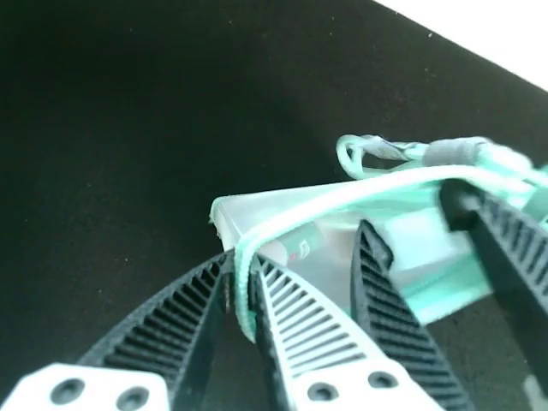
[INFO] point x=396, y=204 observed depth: 16.5 centimeters.
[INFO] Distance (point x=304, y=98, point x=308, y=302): 20.8 centimeters.
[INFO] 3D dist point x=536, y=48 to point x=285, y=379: 34.5 centimeters.
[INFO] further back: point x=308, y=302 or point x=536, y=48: Point x=536, y=48.
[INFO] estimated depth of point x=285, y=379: 8.5 centimeters.
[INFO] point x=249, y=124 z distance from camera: 28.3 centimeters.
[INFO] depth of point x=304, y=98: 28.7 centimeters.
